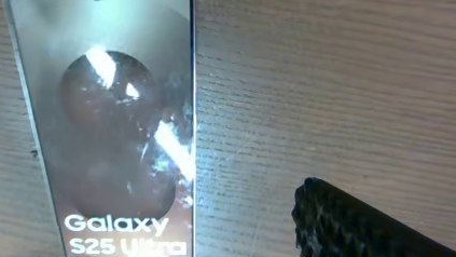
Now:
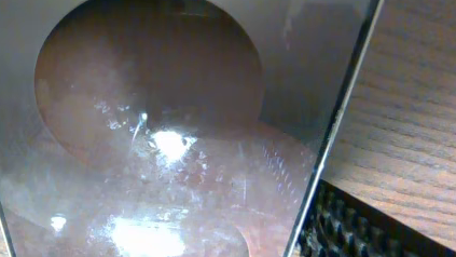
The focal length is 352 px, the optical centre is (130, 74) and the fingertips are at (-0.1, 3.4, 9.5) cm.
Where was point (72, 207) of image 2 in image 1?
[80, 157]
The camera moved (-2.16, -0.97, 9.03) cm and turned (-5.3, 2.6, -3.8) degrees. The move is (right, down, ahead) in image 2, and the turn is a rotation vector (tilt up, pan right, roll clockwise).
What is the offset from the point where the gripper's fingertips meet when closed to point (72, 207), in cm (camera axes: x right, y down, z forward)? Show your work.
Same point in image 1: (80, 157)
Lens distortion: small
Corrected for the turn = (80, 157) rotated by (5.3, -2.6, 3.8) degrees = (60, 120)
Disparity in y = 120 - 207 = -87 px
Pixels from centre = 120 - 74 = 46 px
Depth = (focal length × move down - pixels from centre × move ahead) / disparity = (352 × (-0.97) - 46 × 9.03) / (-87) = (-341.44 - 415.38) / (-87) = -756.82 / (-87) = 8.7 cm
Right of the camera = (x - centre x) × depth / focal length = (72 - 130) × 8.7 / 352 = -1.4 cm
Down from the camera = (y - centre y) × depth / focal length = (207 - 74) × 8.7 / 352 = 3.3 cm
From the fingertips = (right, down, depth) - fingertips = (-1.4, 3.3, 8.7) - (-0.1, 3.4, 9.5) = (-1.3, -0.1, -0.8) cm
Would closing now pinch that exact spot? yes
